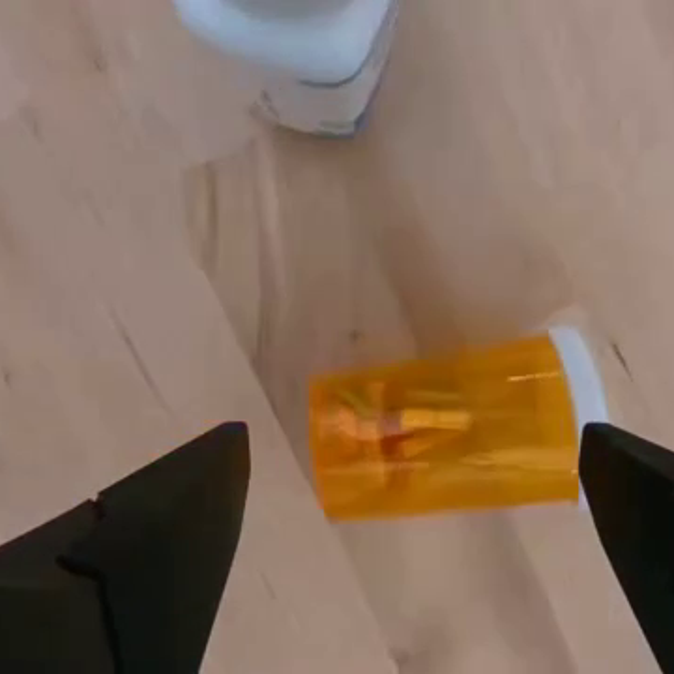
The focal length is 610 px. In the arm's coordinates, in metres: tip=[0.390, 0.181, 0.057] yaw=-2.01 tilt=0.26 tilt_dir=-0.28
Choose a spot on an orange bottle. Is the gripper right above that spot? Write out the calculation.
Orange bottle: pixel (446, 433)
Going straight down, the gripper lands at: (413, 397)
Gap right in the image ≈ 0.008 m
Gap up in the image ≈ -0.008 m
Image right, in the arm's axes = (cos(yaw), sin(yaw)) = (cos(-2.01), sin(-2.01)) = (-0.425, -0.905)
Image up, in the arm's axes = (-sin(yaw), cos(yaw)) = (0.905, -0.425)
Move = gap right * image right + gap up * image up = 0.008 * (-0.425, -0.905) + (-0.008) * (0.905, -0.425) = (-0.011, -0.004) m
Target = tip + move = (0.390, 0.181) + (-0.011, -0.004) = (0.379, 0.177) m
Length of the move = sqrt((-0.011)^2 + (-0.004)^2) = 0.012 m
Lined up (within 0.02 m)? 0.012 < 0.02, so yes
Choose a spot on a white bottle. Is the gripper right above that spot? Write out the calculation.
White bottle: pixel (313, 43)
Going straight down, the gripper lands at: (413, 397)
Gap right in the image ≈ -0.018 m
Gap up in the image ≈ 0.070 m
Image right, in the arm's axes = (cos(yaw), sin(yaw)) = (cos(-2.01), sin(-2.01)) = (-0.425, -0.905)
Image up, in the arm's axes = (-sin(yaw), cos(yaw)) = (0.905, -0.425)
Move = gap right * image right + gap up * image up = -0.018 * (-0.425, -0.905) + 0.070 * (0.905, -0.425) = (0.071, -0.013) m
Target = tip + move = (0.390, 0.181) + (0.071, -0.013) = (0.461, 0.168) m
Length of the move = sqrt(0.071^2 + (-0.013)^2) = 0.072 m
Lined up (within 0.02 m)? 0.072 >= 0.02, so no
